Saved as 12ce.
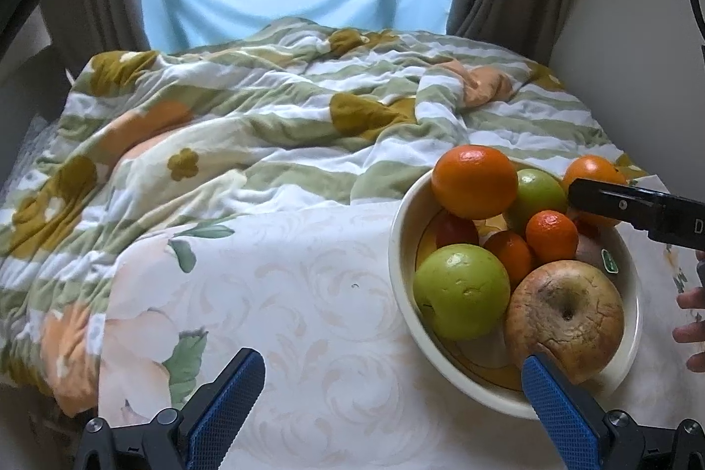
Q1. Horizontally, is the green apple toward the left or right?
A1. right

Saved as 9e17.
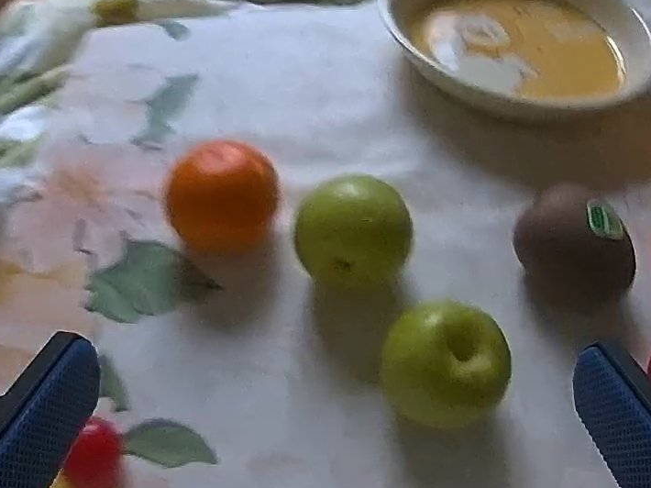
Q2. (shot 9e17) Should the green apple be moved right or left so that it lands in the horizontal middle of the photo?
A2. left

